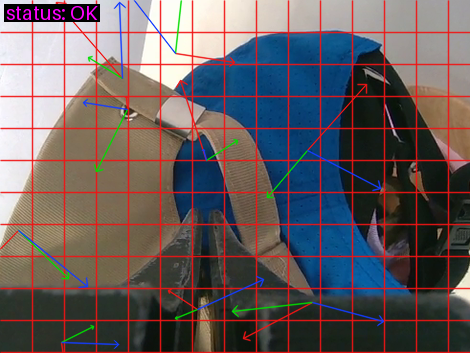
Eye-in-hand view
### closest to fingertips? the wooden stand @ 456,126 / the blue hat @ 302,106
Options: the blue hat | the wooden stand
the blue hat

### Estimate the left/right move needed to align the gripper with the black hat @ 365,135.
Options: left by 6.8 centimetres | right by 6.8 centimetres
right by 6.8 centimetres

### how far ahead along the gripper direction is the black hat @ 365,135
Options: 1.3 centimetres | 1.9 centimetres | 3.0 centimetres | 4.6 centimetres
3.0 centimetres

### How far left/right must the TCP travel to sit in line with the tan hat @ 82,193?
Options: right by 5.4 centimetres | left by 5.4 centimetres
left by 5.4 centimetres

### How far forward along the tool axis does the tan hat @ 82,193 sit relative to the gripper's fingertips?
1.5 centimetres

